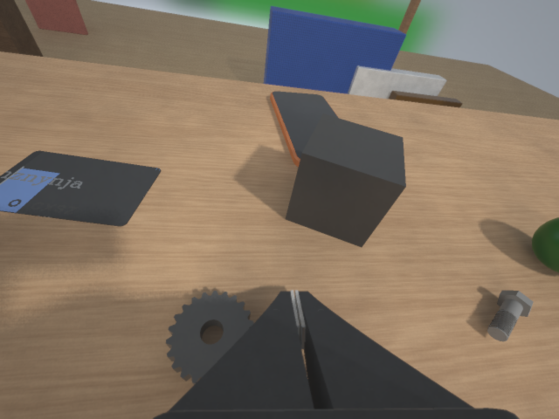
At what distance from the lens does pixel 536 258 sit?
0.163m

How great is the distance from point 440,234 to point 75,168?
0.256 metres

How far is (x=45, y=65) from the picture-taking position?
25.3cm

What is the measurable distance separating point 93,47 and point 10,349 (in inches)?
113.91

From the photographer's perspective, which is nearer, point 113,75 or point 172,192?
point 172,192

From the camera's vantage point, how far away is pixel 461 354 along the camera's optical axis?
0.111m

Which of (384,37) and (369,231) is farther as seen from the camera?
(384,37)

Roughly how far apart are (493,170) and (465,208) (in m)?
0.094

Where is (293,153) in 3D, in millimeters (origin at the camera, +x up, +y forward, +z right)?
(47, 195, 12)

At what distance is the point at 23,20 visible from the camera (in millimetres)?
1261

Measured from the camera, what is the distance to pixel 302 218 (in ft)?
0.483

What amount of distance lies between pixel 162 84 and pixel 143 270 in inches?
9.32

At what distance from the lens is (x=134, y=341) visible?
96 mm

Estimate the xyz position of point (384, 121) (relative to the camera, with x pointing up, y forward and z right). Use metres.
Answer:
(0.107, 0.284, 0.129)

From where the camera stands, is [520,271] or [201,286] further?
[520,271]

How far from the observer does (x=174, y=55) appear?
2207 mm

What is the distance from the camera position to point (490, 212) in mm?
191
